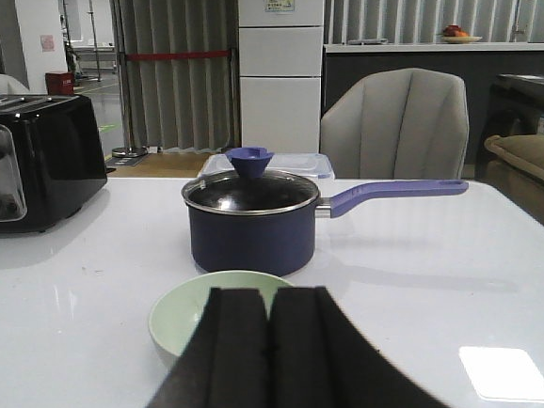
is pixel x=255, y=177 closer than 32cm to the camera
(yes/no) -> no
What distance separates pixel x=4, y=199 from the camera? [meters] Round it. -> 0.64
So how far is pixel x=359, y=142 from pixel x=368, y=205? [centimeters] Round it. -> 86
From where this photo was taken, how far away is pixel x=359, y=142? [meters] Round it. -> 1.62
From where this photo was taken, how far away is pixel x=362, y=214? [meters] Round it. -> 0.76
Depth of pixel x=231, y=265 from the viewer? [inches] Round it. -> 21
